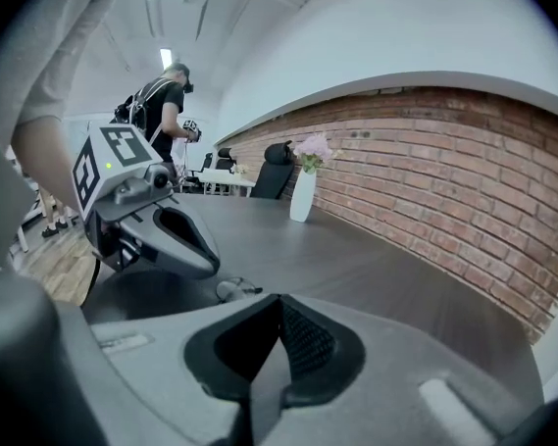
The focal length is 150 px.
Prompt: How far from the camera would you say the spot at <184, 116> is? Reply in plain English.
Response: The range from the camera to the spot at <184, 116> is 337 cm.

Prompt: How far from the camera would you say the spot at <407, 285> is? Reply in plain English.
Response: The range from the camera to the spot at <407, 285> is 26 cm.

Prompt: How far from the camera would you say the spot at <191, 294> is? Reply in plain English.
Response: The range from the camera to the spot at <191, 294> is 17 cm.

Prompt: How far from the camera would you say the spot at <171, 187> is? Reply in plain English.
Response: The range from the camera to the spot at <171, 187> is 17 cm.

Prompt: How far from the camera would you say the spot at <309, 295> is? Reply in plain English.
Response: The range from the camera to the spot at <309, 295> is 21 cm.

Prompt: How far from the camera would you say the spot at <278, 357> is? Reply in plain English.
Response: The range from the camera to the spot at <278, 357> is 12 cm.

